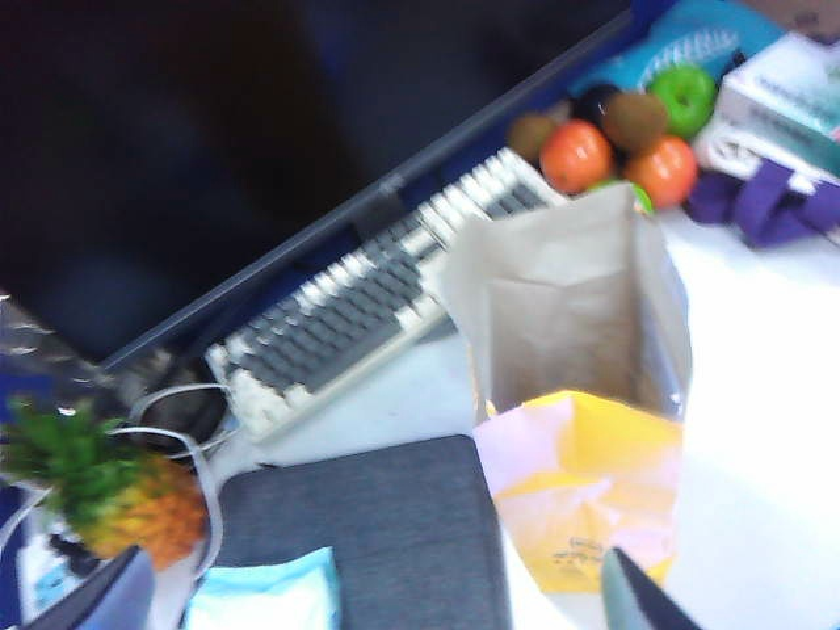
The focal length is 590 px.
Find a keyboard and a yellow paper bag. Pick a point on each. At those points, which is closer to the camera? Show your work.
Keyboard: pixel (365, 307), depth: about 66.5 cm
Yellow paper bag: pixel (582, 466), depth: about 30.2 cm
Comparison: 30.2 < 66.5
Closer: yellow paper bag
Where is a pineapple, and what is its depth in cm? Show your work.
Location: (121, 495)
Opposite edges: (13, 424), (192, 548)
Size in the image = sqrt((192 - 13)^2 + (548 - 424)^2) = 218 px
Actual size: about 20.0 cm
Distance = focal length * actual size / size in the image = 590 * 20.0 / 218 = 54.1 cm
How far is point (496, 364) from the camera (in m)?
0.39
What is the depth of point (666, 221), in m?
0.67
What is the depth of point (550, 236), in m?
0.36
